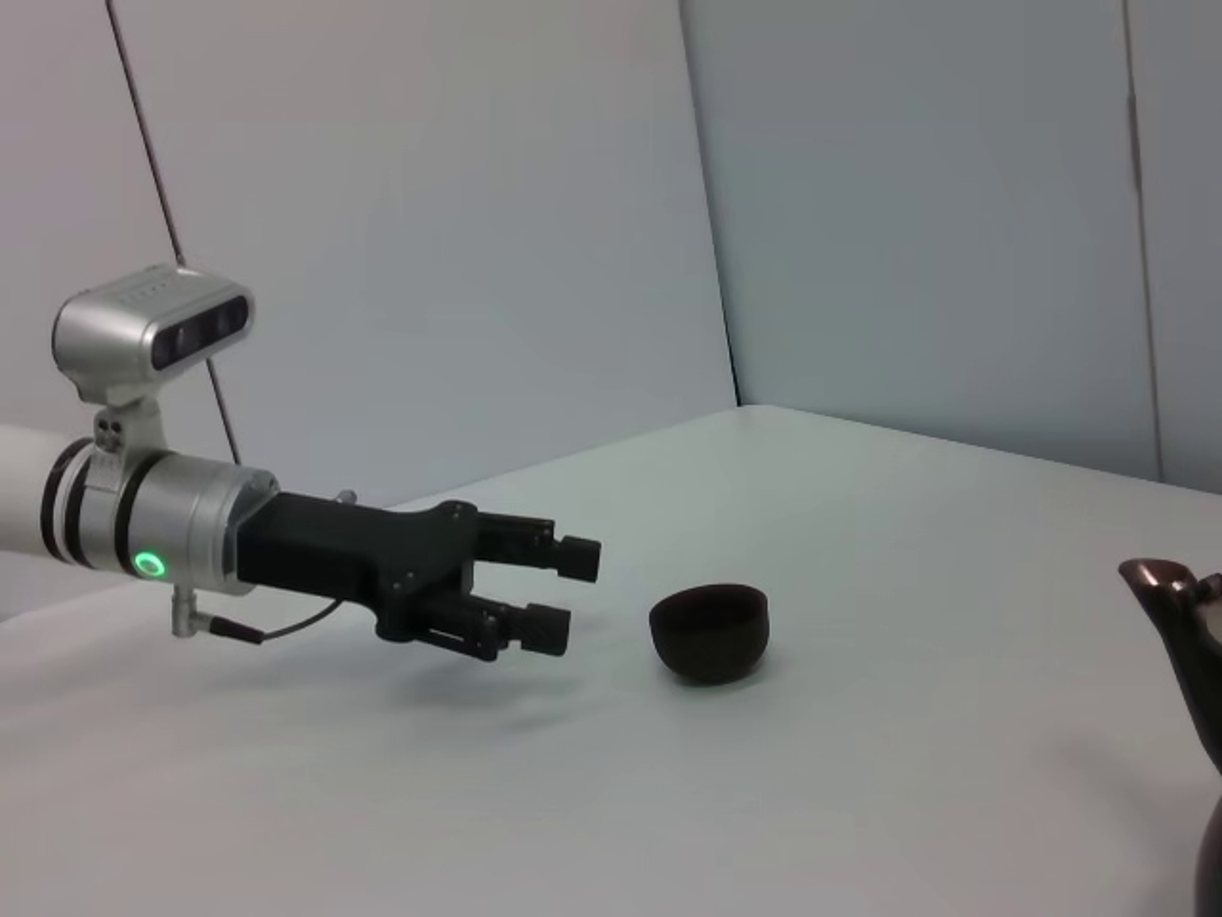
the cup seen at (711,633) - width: 49 mm
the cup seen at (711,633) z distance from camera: 467 mm
